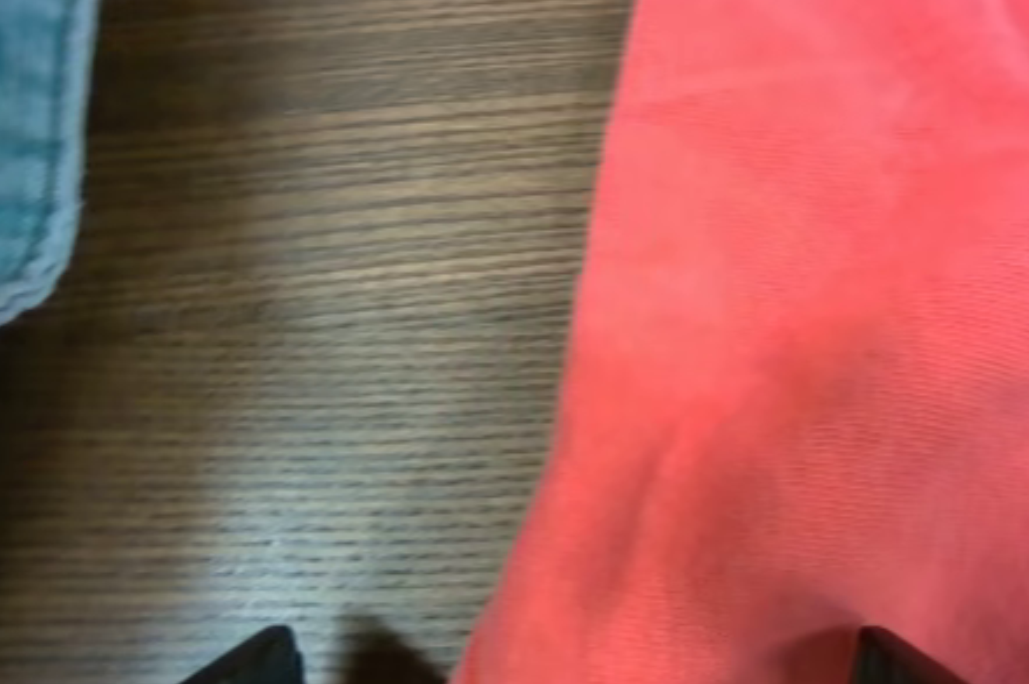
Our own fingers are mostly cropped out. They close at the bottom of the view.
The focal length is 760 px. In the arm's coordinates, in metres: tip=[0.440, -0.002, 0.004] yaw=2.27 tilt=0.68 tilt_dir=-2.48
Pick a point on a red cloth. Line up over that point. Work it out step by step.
Red cloth: at (946, 394)
Going straight down, the gripper lands at: (574, 660)
Offset right in the picture ≈ 0.054 m
Offset up in the picture ≈ 0.037 m
Picture right, in the arm's axes = (cos(yaw), sin(yaw)) = (cos(2.27), sin(2.27)) = (-0.644, 0.765)
Picture up, in the arm's axes = (-sin(yaw), cos(yaw)) = (-0.765, -0.644)
Move = offset right · picture right + offset up · picture up = 0.054 · (-0.644, 0.765) + 0.037 · (-0.765, -0.644) = (-0.063, 0.017) m
Target = tip + move = (0.440, -0.002) + (-0.063, 0.017) = (0.377, 0.015) m
Distance to move = √((-0.063)² + 0.017²) = 0.065 m
Lined up before moving (within 0.02 m)? 0.065 ≥ 0.02, so no
